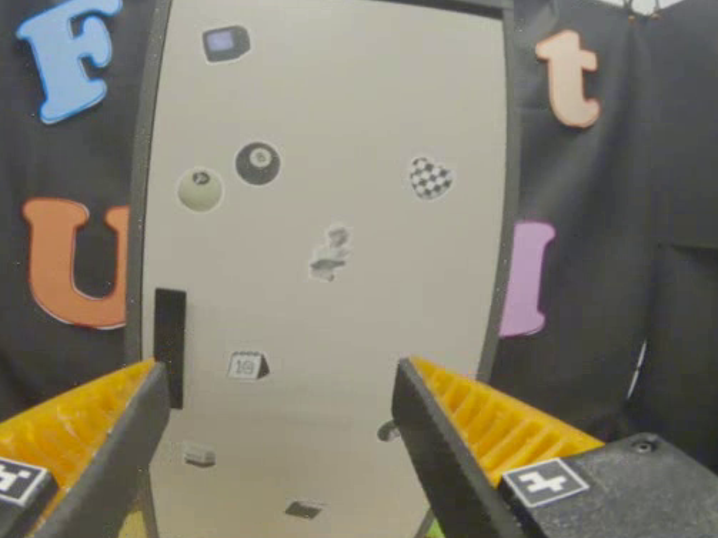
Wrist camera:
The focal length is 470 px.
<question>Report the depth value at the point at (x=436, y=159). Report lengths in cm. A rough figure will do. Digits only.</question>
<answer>45</answer>
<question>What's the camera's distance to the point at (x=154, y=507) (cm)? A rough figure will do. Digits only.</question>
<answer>49</answer>
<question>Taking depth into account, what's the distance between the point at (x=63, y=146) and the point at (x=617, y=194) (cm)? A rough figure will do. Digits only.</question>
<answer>136</answer>
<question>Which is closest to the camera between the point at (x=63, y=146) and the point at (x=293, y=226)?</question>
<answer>point at (x=293, y=226)</answer>
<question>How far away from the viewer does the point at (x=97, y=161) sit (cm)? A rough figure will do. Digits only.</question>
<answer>85</answer>
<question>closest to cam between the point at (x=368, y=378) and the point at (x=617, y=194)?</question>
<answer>point at (x=368, y=378)</answer>
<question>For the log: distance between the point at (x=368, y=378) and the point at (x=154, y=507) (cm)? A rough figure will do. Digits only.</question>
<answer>34</answer>
